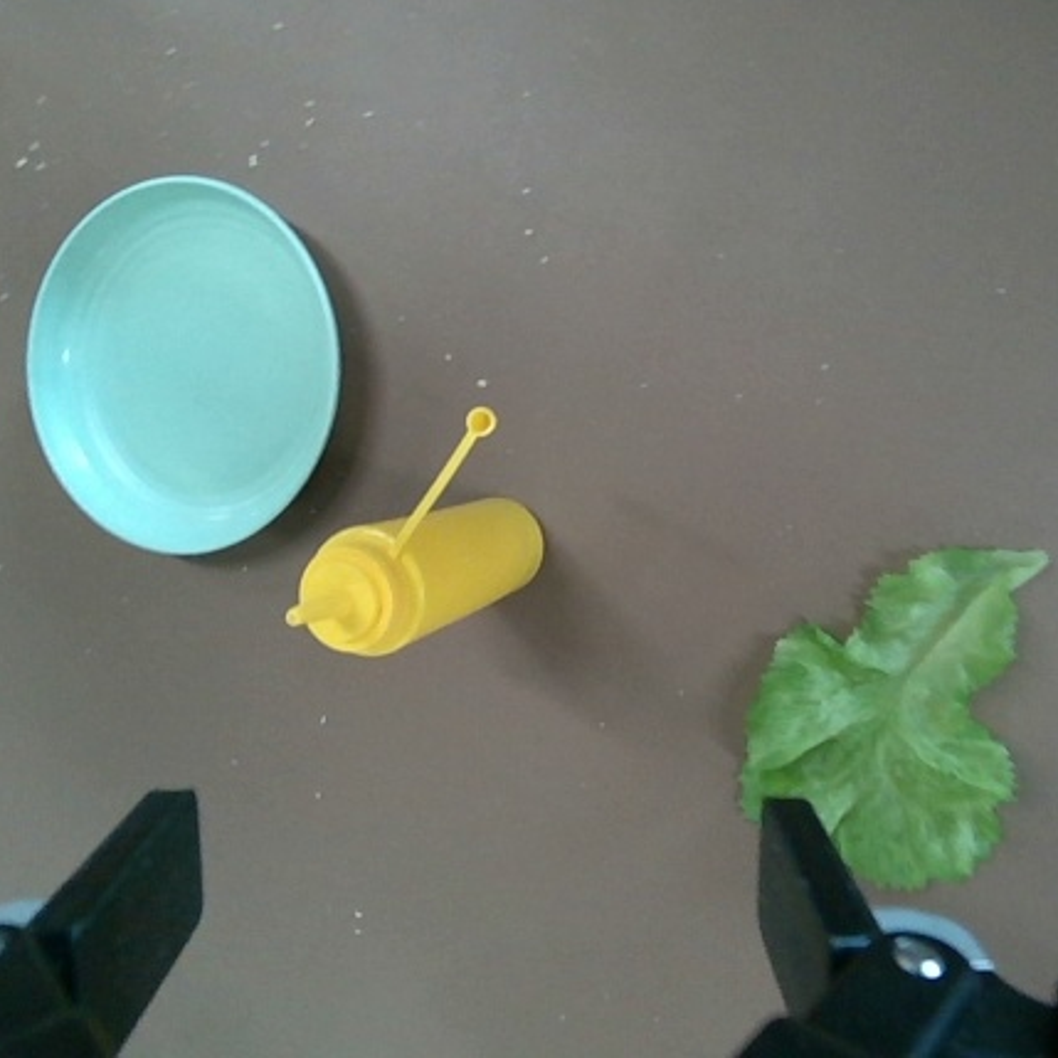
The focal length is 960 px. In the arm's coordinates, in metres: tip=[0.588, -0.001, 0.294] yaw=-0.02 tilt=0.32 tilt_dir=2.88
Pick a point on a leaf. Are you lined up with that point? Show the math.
Leaf: at (866, 731)
Going straight down, the gripper lands at: (715, 571)
Gap right in the picture ≈ 0.067 m
Gap up in the picture ≈ -0.067 m
Picture right, in the arm's axes = (cos(yaw), sin(yaw)) = (cos(-0.02), sin(-0.02)) = (1.000, -0.020)
Picture up, in the arm's axes = (-sin(yaw), cos(yaw)) = (0.020, 1.000)
Move = gap right · picture right + gap up · picture up = 0.067 · (1.000, -0.020) + (-0.067) · (0.020, 1.000) = (0.066, -0.068) m
Target = tip + move = (0.588, -0.001) + (0.066, -0.068) = (0.654, -0.069) m
Length of the move = √(0.066² + (-0.068)²) = 0.095 m
Lined up (within 0.02 m)? 0.095 ≥ 0.02, so no
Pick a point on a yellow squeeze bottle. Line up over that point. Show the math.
Yellow squeeze bottle: at (388, 583)
Going straight down, the gripper lands at: (715, 571)
Gap right in the picture ≈ -0.092 m
Gap up in the picture ≈ 0.014 m
Picture right, in the arm's axes = (cos(yaw), sin(yaw)) = (cos(-0.02), sin(-0.02)) = (1.000, -0.020)
Picture up, in the arm's axes = (-sin(yaw), cos(yaw)) = (0.020, 1.000)
Move = gap right · picture right + gap up · picture up = -0.092 · (1.000, -0.020) + 0.014 · (0.020, 1.000) = (-0.092, 0.016) m
Target = tip + move = (0.588, -0.001) + (-0.092, 0.016) = (0.496, 0.015) m
Length of the move = √((-0.092)² + 0.016²) = 0.093 m
Lined up to begin with (within 0.02 m)? 0.093 ≥ 0.02, so no
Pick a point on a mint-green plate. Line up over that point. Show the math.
Mint-green plate: at (186, 356)
Going straight down, the gripper lands at: (715, 571)
Gap right in the picture ≈ -0.287 m
Gap up in the picture ≈ 0.109 m
Picture right, in the arm's axes = (cos(yaw), sin(yaw)) = (cos(-0.02), sin(-0.02)) = (1.000, -0.020)
Picture up, in the arm's axes = (-sin(yaw), cos(yaw)) = (0.020, 1.000)
Move = gap right · picture right + gap up · picture up = -0.287 · (1.000, -0.020) + 0.109 · (0.020, 1.000) = (-0.285, 0.115) m
Target = tip + move = (0.588, -0.001) + (-0.285, 0.115) = (0.303, 0.114) m
Length of the move = √((-0.285)² + 0.115²) = 0.307 m
Lined up to begin with (within 0.02 m)? 0.307 ≥ 0.02, so no
